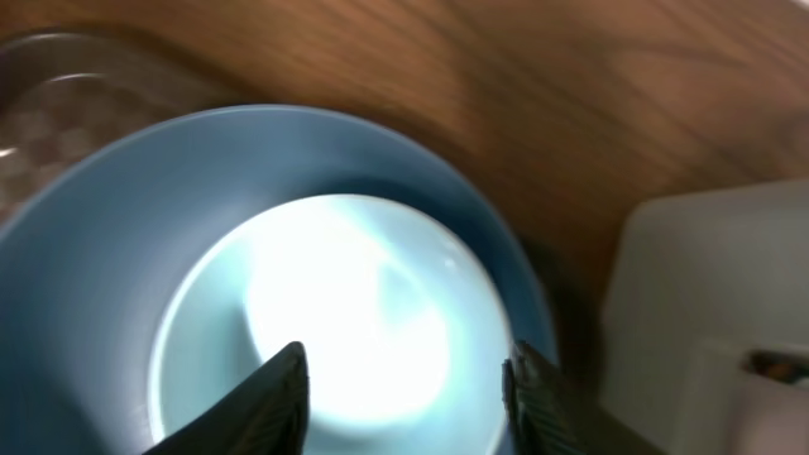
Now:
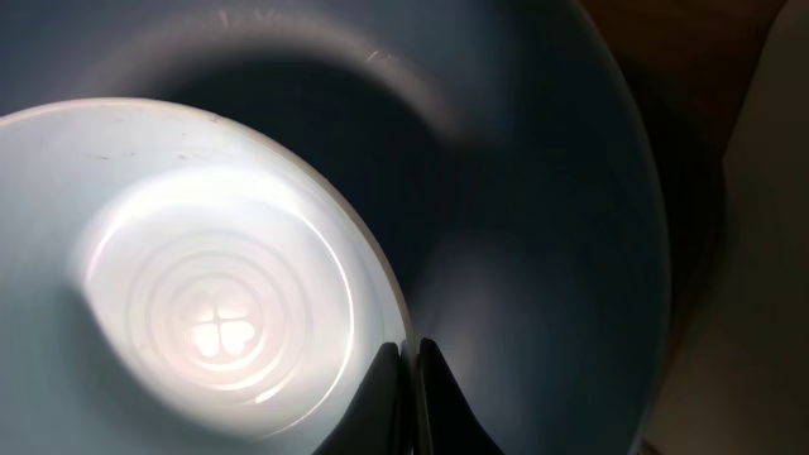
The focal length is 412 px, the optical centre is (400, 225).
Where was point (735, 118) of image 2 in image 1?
[610, 279]
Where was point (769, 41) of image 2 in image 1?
[625, 234]
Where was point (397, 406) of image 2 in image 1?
on the gripper
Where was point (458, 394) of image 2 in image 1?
on the gripper
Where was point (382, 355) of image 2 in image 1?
on the gripper
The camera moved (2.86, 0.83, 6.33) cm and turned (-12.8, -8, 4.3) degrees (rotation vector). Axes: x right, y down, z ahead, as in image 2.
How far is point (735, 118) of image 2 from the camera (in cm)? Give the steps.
Match in image 1: (610, 279)
Lens distortion: small
Corrected for the turn = (610, 279) rotated by (12.8, 8, -4.3) degrees = (689, 168)
Disparity in y = 168 − 118 = 50 px
Pixels from centre = 168 − 225 = -57 px
Depth = (focal length × move down − pixels from centre × move ahead) ÷ disparity = (412 × 0.83 − (-57) × 6.33) ÷ 50 = (341.96 − (-360.81)) ÷ 50 = 702.77 ÷ 50 = 14.1 cm
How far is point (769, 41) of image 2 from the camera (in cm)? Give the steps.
Match in image 1: (625, 234)
Lens distortion: small
Corrected for the turn = (625, 234) rotated by (12.8, 8, -4.3) degrees = (710, 116)
Disparity in y = 116 − 41 = 75 px
Pixels from centre = 116 − 225 = -109 px
Depth = (focal length × move down − pixels from centre × move ahead) ÷ disparity = (412 × 0.83 − (-109) × 6.33) ÷ 75 = (341.96 − (-689.97)) ÷ 75 = 1031.93 ÷ 75 = 13.8 cm
